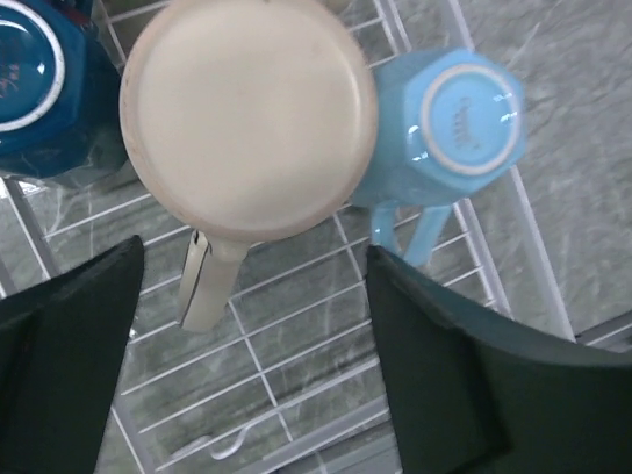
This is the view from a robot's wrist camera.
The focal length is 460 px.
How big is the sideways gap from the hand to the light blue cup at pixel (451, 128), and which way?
right 8.0 centimetres
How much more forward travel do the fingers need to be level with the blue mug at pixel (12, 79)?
4.8 centimetres
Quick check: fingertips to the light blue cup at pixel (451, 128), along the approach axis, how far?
6.3 centimetres
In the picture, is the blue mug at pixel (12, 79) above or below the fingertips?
above
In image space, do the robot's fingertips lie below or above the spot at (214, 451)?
above
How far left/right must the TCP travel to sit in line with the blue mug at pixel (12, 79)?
left 8.4 centimetres
